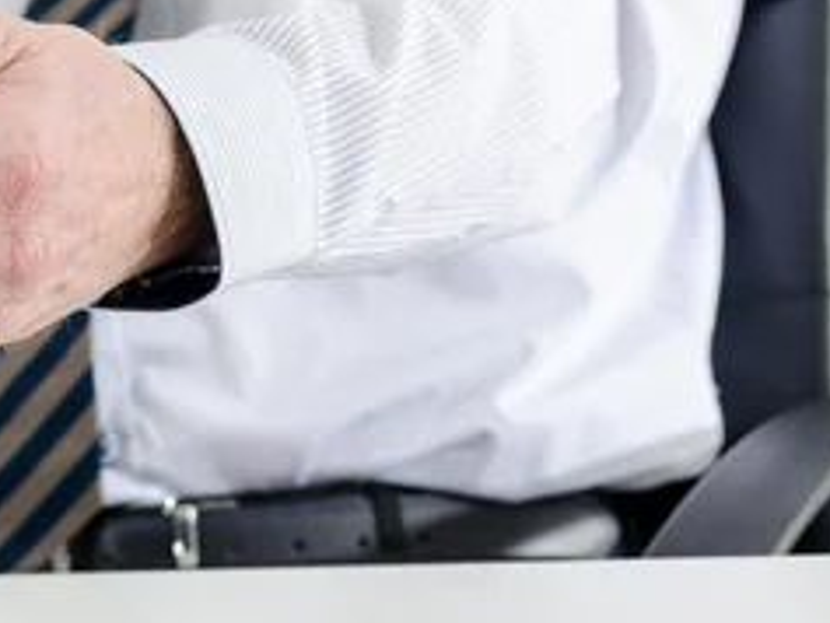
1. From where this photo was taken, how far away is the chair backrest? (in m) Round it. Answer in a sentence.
I'd say 2.0 meters.
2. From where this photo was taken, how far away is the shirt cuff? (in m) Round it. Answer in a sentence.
I'd say 1.6 meters.
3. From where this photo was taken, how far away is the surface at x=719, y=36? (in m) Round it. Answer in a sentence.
I'd say 2.0 meters.
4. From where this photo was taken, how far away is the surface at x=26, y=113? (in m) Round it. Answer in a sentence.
I'd say 1.4 meters.
